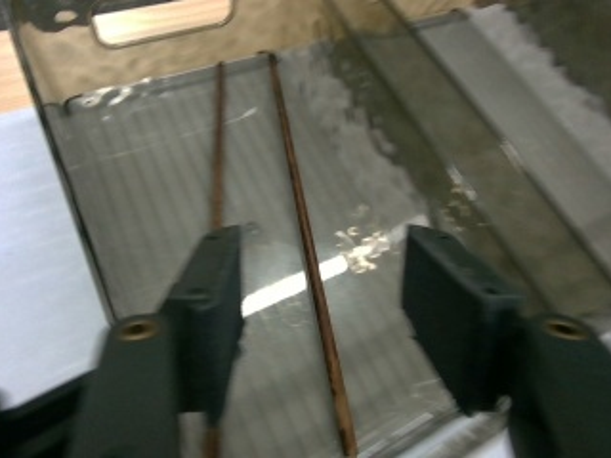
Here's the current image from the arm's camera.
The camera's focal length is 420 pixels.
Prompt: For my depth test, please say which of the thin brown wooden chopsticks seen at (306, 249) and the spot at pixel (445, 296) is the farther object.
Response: The thin brown wooden chopsticks seen at (306, 249) sits farther back.

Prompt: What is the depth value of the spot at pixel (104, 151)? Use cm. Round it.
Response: The camera is 24 cm from the spot at pixel (104, 151).

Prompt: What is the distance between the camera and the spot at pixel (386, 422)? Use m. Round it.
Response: Maybe 0.21 m.

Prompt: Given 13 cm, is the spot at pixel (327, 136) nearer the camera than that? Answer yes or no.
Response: No.

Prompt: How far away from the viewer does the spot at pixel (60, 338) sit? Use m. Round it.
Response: 0.20 m.

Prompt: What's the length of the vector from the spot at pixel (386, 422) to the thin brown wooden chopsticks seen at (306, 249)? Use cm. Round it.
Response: roughly 10 cm

